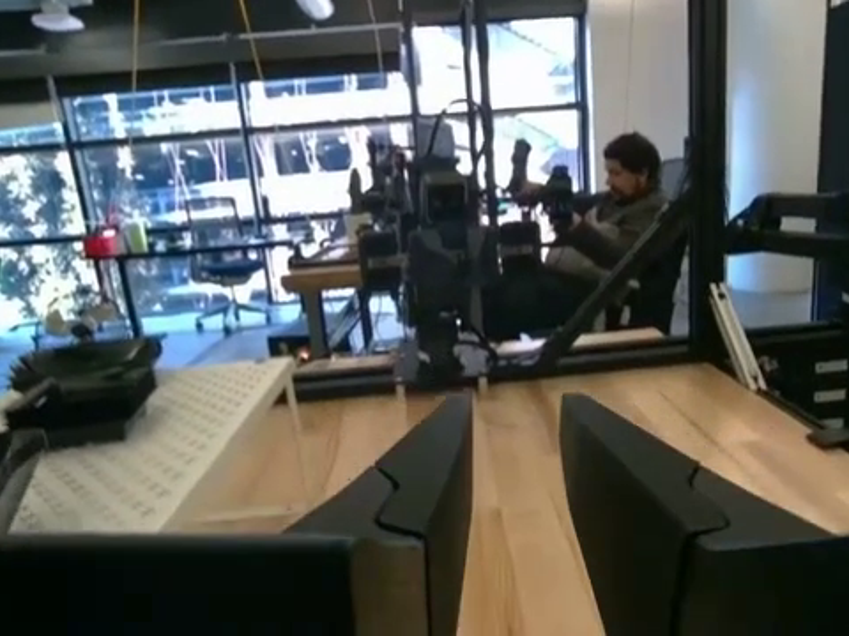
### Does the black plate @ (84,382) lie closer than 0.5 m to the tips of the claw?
yes

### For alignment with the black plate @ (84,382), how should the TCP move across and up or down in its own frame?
0.249 m left; 0.099 m down

